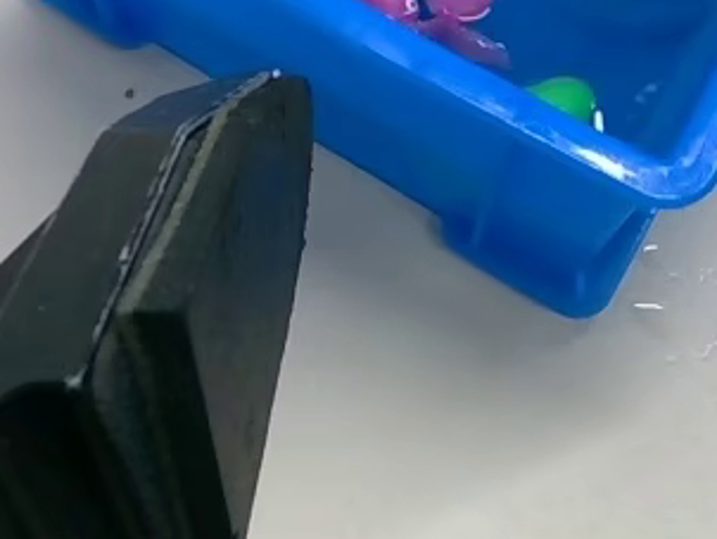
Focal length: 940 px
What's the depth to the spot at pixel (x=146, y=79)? 26.7 centimetres.
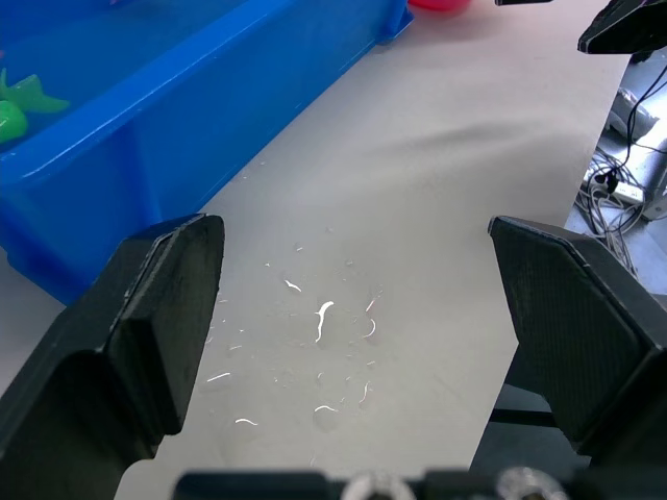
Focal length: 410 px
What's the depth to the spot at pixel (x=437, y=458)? 15.1 centimetres.
